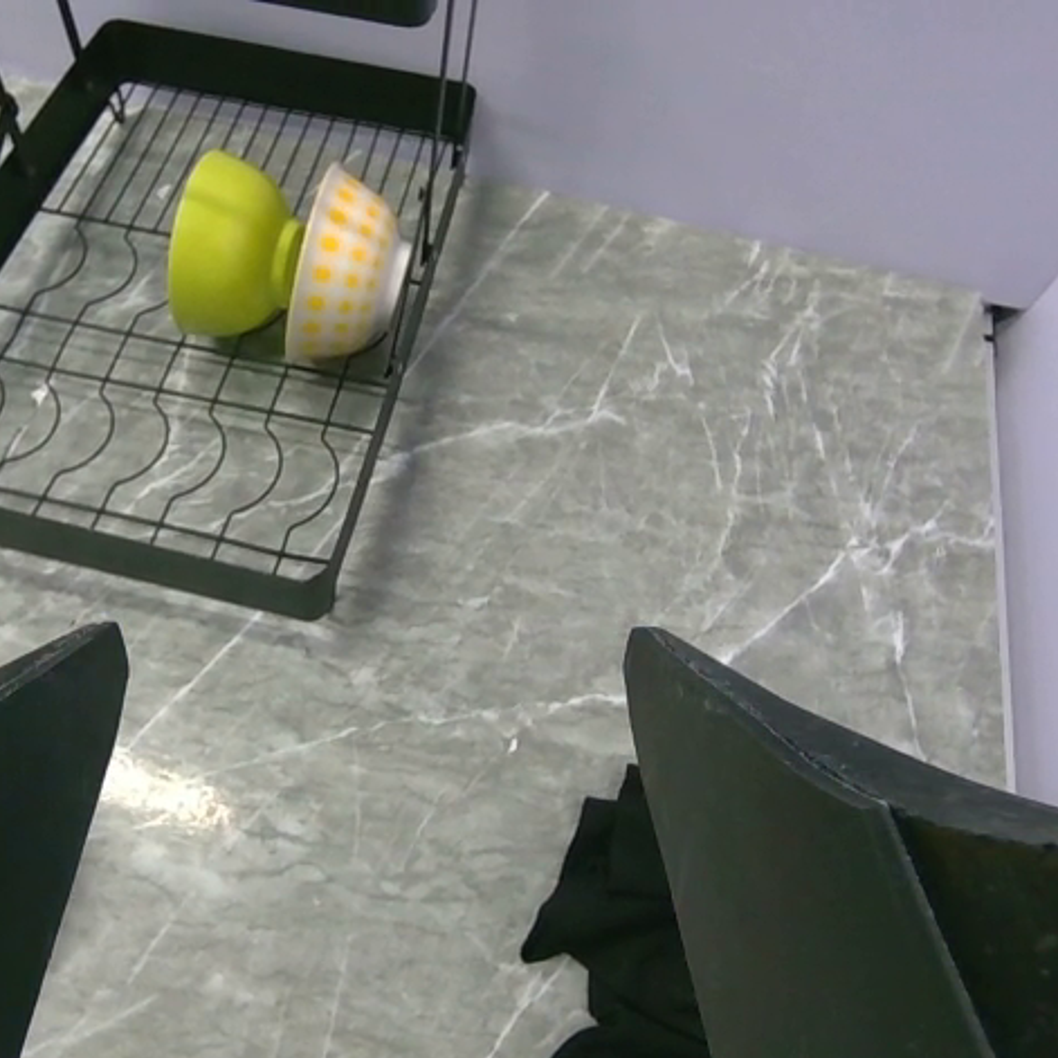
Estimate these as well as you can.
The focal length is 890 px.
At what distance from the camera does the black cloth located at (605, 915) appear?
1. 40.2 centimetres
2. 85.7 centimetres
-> 1
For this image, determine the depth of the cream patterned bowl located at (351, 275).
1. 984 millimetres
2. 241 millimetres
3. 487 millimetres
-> 3
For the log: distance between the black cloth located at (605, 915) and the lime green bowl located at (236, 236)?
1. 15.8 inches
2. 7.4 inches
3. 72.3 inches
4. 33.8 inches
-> 1
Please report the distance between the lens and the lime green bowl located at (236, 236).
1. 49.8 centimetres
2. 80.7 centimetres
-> 1
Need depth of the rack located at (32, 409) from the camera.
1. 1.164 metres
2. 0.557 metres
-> 2
